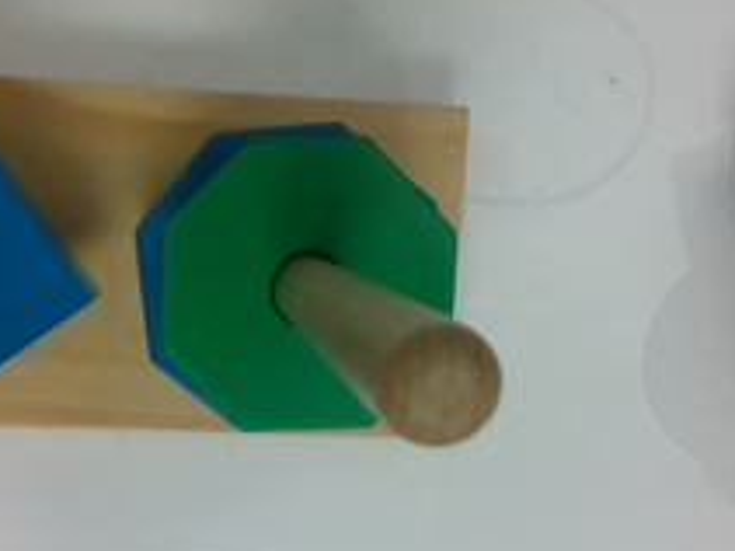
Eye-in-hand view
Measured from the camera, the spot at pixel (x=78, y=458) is 29 cm away.
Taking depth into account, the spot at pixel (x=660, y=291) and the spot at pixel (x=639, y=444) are 4 cm apart.
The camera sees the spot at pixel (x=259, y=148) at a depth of 22 cm.
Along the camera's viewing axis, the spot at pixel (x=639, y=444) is 31 cm out.
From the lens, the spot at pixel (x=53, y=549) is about 29 cm away.
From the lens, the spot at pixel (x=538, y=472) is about 31 cm away.
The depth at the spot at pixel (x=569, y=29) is 30 cm.
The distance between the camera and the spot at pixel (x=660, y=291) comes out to 31 cm.
